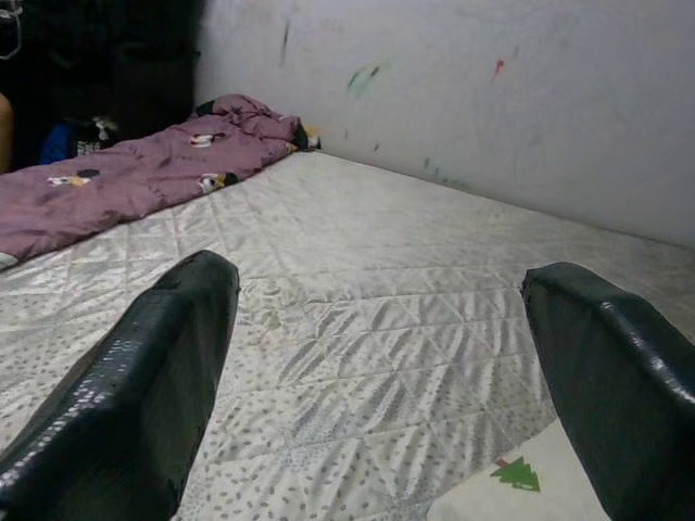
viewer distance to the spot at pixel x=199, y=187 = 1.111 m.
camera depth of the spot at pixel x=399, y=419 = 0.576 m.
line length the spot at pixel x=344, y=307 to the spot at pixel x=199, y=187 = 0.562 m.
